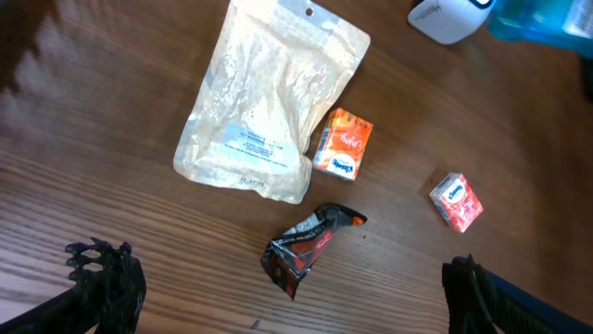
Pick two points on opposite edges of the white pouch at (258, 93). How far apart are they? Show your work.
Actual size: about 13.4 cm
Endpoints: (206, 74), (323, 117)
Size in pixels = sqrt((323 - 206)^2 + (117 - 74)^2) = 125 px
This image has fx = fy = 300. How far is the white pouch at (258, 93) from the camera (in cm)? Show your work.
Distance = focal length * actual size / size in pixels = 300 * 13.4 / 125 = 32.2 cm
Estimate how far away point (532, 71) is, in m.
0.524
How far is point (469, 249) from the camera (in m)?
0.484
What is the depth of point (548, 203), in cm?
55.8
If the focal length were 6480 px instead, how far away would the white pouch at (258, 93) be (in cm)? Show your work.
Distance = focal length * actual size / size in pixels = 6480 * 13.4 / 125 = 694.7 cm
